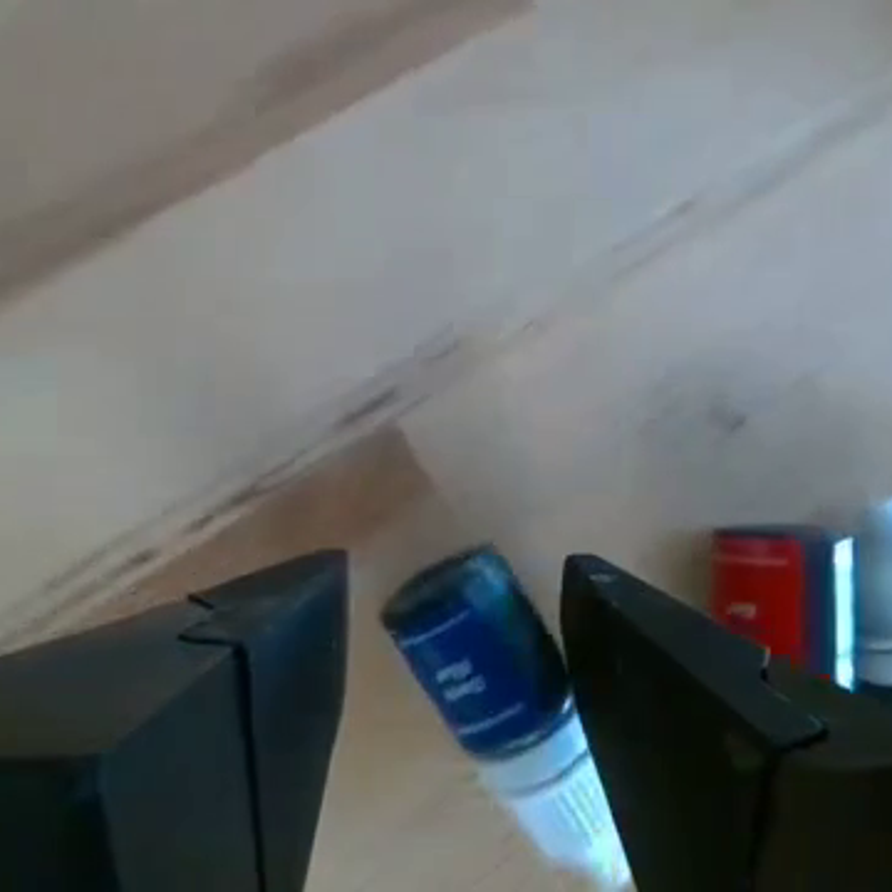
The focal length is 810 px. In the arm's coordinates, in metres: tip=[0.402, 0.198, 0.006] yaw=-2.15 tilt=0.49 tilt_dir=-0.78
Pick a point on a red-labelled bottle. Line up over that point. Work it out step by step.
Red-labelled bottle: pixel (784, 595)
Where the gripper would land: (469, 582)
Error right in the picture ~ 0.043 m
Error up in the picture ~ -0.002 m
Picture right, in the arm's axes = (cos(yaw), sin(yaw)) = (cos(-2.15), sin(-2.15)) = (-0.547, -0.837)
Picture up, in the arm's axes = (-sin(yaw), cos(yaw)) = (0.837, -0.547)
Move = error right * picture right + error up * picture up = 0.043 * (-0.547, -0.837) + (-0.002) * (0.837, -0.547) = (-0.025, -0.035) m
New position = tip + move = (0.402, 0.198) + (-0.025, -0.035) = (0.377, 0.163) m
Length of the move = sqrt((-0.025)**2 + (-0.035)**2) = 0.043 m
Lined up to begin with (within 0.02 m)? 0.043 >= 0.02, so no
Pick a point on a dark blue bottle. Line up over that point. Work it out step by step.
Dark blue bottle: pixel (472, 657)
Where the gripper would land: (469, 582)
Error right in the picture ~ -0.001 m
Error up in the picture ~ -0.009 m
Picture right, in the arm's axes = (cos(yaw), sin(yaw)) = (cos(-2.15), sin(-2.15)) = (-0.547, -0.837)
Picture up, in the arm's axes = (-sin(yaw), cos(yaw)) = (0.837, -0.547)
Move = error right * picture right + error up * picture up = -0.001 * (-0.547, -0.837) + (-0.009) * (0.837, -0.547) = (-0.007, 0.006) m
New position = tip + move = (0.402, 0.198) + (-0.007, 0.006) = (0.395, 0.204) m
Length of the move = sqrt((-0.007)**2 + 0.006**2) = 0.009 m
Lined up to begin with (within 0.02 m)? 0.009 < 0.02, so yes
